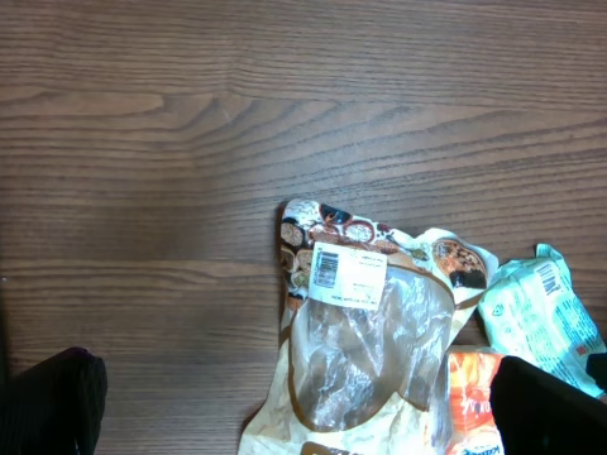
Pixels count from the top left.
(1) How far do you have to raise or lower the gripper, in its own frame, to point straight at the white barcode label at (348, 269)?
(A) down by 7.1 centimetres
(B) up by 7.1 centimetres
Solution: A
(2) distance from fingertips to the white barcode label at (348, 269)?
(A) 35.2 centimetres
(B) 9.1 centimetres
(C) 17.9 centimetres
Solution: C
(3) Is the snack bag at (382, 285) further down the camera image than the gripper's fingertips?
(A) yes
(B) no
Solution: B
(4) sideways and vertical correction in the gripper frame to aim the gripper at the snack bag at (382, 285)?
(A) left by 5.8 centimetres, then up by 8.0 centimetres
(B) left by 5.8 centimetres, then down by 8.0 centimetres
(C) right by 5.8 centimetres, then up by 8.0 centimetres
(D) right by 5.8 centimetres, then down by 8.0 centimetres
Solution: D
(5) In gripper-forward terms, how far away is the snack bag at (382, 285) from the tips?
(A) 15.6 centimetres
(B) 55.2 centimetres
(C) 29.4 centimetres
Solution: A
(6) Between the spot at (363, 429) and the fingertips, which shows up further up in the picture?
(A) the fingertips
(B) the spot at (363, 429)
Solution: A
